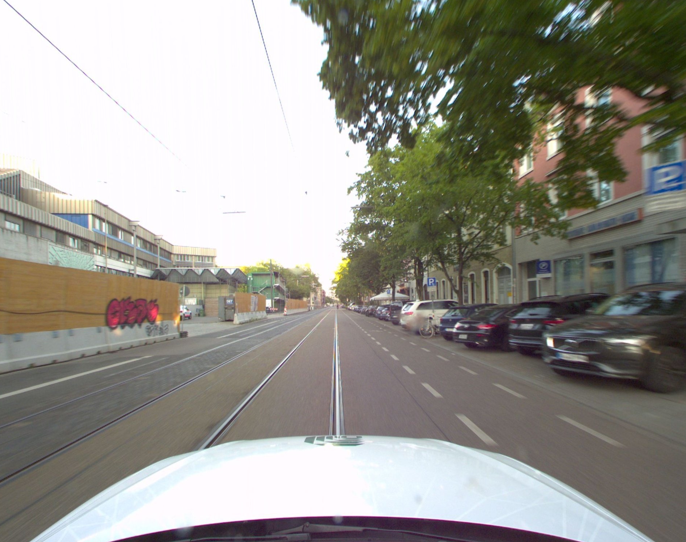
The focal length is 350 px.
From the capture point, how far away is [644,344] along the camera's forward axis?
5675mm

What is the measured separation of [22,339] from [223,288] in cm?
6646

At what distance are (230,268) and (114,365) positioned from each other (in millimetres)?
59968

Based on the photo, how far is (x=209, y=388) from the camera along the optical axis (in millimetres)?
6323

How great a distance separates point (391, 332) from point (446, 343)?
6.82 meters

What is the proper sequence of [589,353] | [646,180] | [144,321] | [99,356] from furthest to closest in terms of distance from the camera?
[144,321]
[99,356]
[589,353]
[646,180]

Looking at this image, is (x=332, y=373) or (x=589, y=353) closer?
(x=589, y=353)

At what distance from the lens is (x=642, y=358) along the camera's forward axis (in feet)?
18.2

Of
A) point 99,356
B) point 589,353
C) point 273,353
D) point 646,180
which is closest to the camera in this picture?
point 646,180

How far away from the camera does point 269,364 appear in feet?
29.4

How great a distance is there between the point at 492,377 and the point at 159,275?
2867 inches

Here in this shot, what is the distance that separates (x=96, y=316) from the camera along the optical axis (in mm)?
12604

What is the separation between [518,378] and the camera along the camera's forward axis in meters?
7.26

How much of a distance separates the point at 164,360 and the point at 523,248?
18.7m

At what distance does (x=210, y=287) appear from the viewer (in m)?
73.3

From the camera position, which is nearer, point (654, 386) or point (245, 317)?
point (654, 386)

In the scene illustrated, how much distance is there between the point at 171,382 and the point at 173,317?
1285 cm

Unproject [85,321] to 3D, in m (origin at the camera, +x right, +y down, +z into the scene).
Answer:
(-9.11, 1.79, 11.95)

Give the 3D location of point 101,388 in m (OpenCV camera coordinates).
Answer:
(-4.75, 2.28, 6.55)

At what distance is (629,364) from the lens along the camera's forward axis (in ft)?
18.7

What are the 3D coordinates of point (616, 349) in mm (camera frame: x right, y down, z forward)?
(4373, 1260, 5751)

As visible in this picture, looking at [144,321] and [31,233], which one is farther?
[31,233]

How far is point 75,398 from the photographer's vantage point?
5822 mm
